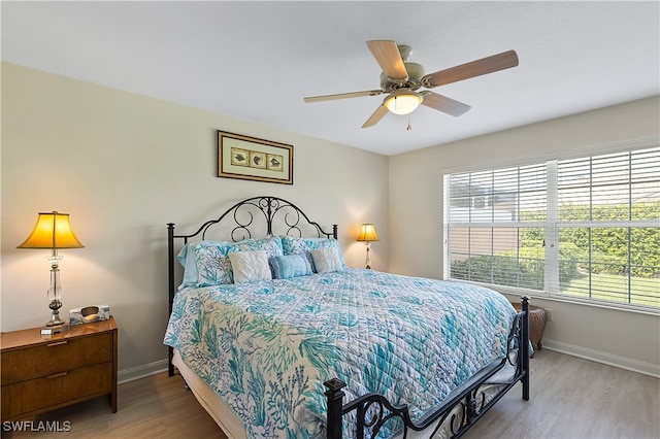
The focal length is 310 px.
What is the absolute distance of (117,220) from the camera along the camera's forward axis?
102 inches

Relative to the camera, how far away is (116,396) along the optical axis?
2.14 meters

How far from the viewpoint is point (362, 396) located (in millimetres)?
1190

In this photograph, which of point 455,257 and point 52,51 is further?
point 455,257

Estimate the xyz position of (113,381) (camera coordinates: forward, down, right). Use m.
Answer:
(2.15, 1.11, -1.48)

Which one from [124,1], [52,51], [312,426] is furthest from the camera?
[52,51]

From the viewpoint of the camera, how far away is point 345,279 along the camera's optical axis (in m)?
2.78

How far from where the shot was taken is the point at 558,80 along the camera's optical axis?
7.97 feet

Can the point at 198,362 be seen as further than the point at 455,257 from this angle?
No

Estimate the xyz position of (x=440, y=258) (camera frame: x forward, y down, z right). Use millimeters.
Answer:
(4297, 530, 1519)

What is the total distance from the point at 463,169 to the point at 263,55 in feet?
9.68

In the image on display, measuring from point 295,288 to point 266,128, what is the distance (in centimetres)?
194

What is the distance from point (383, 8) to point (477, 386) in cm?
216

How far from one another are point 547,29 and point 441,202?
2.65 meters

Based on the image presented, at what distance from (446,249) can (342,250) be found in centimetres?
141

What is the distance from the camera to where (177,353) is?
2475 millimetres

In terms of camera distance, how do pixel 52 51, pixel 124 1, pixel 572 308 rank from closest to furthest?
pixel 124 1 → pixel 52 51 → pixel 572 308

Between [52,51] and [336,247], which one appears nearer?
[52,51]

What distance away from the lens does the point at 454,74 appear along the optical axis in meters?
1.78

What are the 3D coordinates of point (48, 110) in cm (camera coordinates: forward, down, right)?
(232, -81, -208)

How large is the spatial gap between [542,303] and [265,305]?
3.10 meters

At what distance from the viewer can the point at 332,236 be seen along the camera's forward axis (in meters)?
4.12

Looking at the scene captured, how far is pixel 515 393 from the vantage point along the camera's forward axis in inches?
94.3
